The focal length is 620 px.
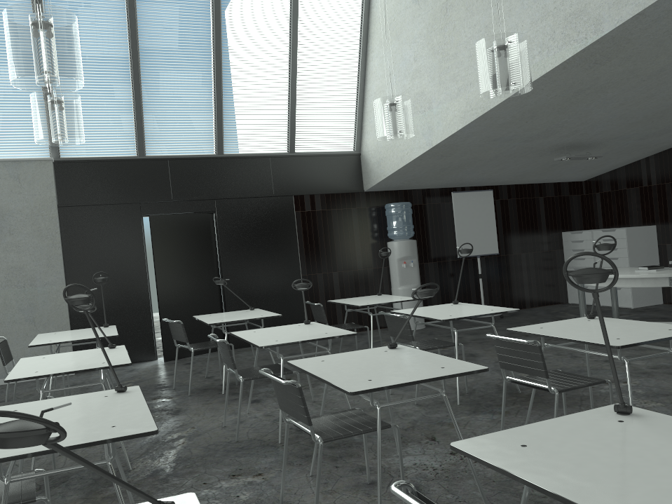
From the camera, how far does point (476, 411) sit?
14.6ft

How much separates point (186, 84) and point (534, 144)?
14.3 feet

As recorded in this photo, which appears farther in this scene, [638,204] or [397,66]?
[638,204]

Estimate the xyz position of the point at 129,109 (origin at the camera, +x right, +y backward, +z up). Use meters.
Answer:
(-2.51, -7.54, 1.74)

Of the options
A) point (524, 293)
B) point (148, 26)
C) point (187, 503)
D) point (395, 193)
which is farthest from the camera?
point (524, 293)

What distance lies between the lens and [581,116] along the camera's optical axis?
22.0 ft

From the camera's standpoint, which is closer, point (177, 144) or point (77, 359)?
point (77, 359)

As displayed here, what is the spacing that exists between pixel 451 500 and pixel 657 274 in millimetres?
3958

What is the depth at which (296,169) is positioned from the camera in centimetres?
851

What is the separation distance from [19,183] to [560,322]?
6.02m

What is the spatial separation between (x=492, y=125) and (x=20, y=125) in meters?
5.33

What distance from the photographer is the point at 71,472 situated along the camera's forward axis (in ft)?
12.6

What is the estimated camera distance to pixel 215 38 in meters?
7.66

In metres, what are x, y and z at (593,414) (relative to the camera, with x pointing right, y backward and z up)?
(0.84, -2.04, -0.53)

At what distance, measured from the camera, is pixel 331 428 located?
2.95m

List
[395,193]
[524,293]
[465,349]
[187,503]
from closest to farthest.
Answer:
[187,503] → [465,349] → [395,193] → [524,293]

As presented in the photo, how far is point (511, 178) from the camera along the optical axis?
938 cm

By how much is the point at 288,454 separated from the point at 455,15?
4.83 meters

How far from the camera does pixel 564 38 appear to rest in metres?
5.12

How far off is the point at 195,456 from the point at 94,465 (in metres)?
2.86

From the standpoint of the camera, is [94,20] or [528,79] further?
[94,20]

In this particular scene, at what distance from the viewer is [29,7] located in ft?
10.3

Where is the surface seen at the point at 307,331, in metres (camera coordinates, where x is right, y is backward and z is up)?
(-0.21, -4.58, -0.58)
